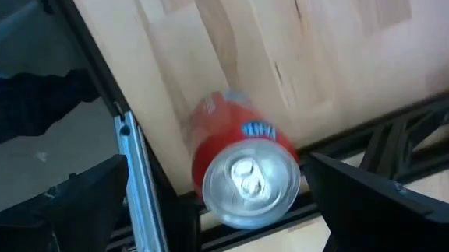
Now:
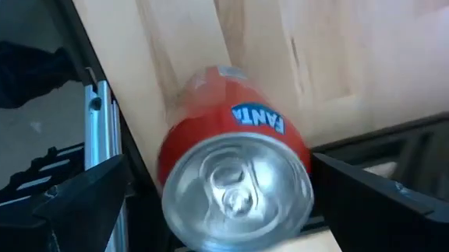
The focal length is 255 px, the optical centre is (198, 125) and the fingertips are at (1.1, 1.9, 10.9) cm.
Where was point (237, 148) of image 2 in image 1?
[247, 152]
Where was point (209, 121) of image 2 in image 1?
[226, 136]
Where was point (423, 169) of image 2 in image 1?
[385, 155]
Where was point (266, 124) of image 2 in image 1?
[264, 134]
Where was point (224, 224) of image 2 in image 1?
[243, 204]
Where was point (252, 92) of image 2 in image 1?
[251, 111]
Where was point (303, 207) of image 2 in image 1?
[295, 188]
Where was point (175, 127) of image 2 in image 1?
[201, 143]
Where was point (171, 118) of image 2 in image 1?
[190, 137]
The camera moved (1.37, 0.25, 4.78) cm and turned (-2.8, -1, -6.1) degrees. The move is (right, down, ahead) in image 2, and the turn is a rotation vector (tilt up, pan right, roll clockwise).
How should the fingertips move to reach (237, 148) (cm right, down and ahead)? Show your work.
In image 1: (247, 152)
Lens distortion: small
Corrected for the turn = (247, 152) rotated by (2.8, 1, 6.1) degrees = (249, 145)
Parallax in x = 249 - 237 = 12 px
Pixels from centre = 249 - 198 = 51 px
Depth = (focal length × move right - pixels from centre × move ahead) / parallax = (255 × 1.37 - 51 × 4.78) / 12 = (349.35 - 243.78) / 12 = 105.57 / 12 = 8.8 cm
Right of the camera = (x - centre x) × depth / focal length = (237 - 198) × 8.8 / 255 = 1.3 cm
Down from the camera = (y - centre y) × depth / focal length = (148 - 125) × 8.8 / 255 = 0.8 cm
From the fingertips = (right, down, depth) - fingertips = (1.3, 0.8, 8.8) - (1.1, 1.9, 10.9) = (0.2, -1.1, -2.1) cm
Between the fingers? maybe
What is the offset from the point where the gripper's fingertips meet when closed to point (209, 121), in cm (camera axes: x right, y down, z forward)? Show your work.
In image 1: (226, 136)
Lens distortion: small
Corrected for the turn = (226, 136) rotated by (2.8, 1, 6.1) degrees = (230, 127)
Parallax in x = 230 - 209 = 21 px
Pixels from centre = 230 - 198 = 32 px
Depth = (focal length × move right - pixels from centre × move ahead) / parallax = (255 × 1.37 - 32 × 4.78) / 21 = (349.35 - 152.96) / 21 = 196.39 / 21 = 9.4 cm
Right of the camera = (x - centre x) × depth / focal length = (209 - 198) × 9.4 / 255 = 0.4 cm
Down from the camera = (y - centre y) × depth / focal length = (121 - 125) × 9.4 / 255 = -0.1 cm
From the fingertips = (right, down, depth) - fingertips = (0.4, -0.1, 9.4) - (1.1, 1.9, 10.9) = (-0.7, -2.0, -1.5) cm
Between the fingers? no
